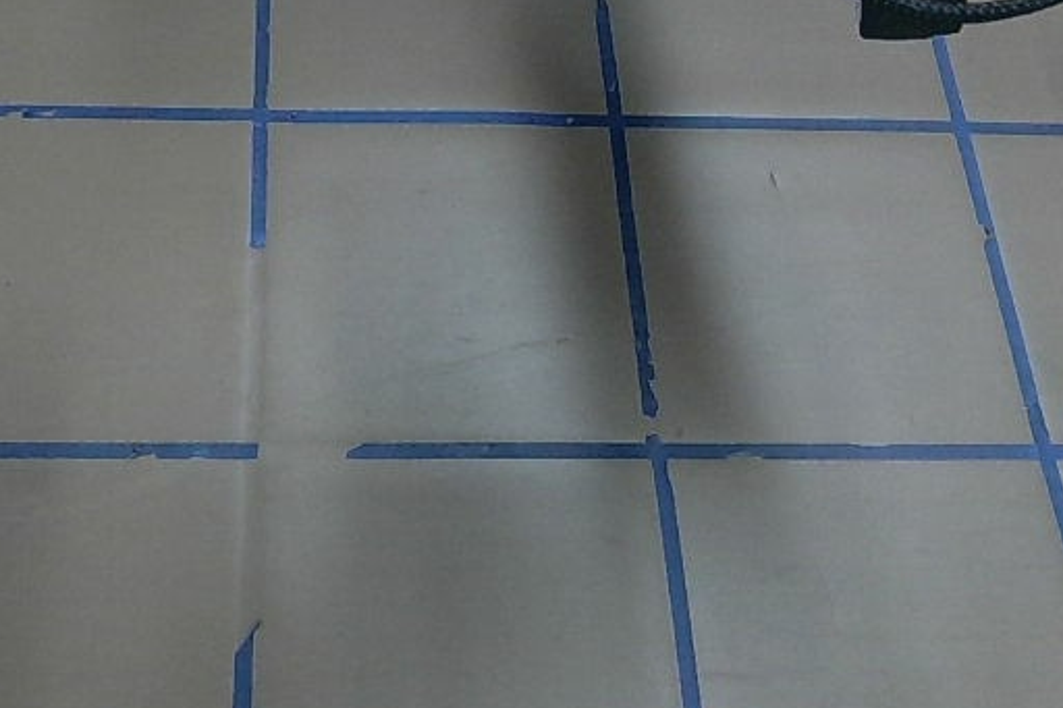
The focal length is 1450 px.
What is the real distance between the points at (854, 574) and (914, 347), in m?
0.16
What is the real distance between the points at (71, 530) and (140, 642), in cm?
7.8
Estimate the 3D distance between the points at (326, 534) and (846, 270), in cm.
37.8
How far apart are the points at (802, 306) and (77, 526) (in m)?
0.47
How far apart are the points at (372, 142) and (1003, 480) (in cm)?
44.1
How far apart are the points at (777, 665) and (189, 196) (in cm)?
45.5
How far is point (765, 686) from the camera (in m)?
0.80
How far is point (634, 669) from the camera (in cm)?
79.7
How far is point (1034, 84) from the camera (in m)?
1.01
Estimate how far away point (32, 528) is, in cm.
82.6
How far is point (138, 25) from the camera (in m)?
1.00
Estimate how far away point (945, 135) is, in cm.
98.8
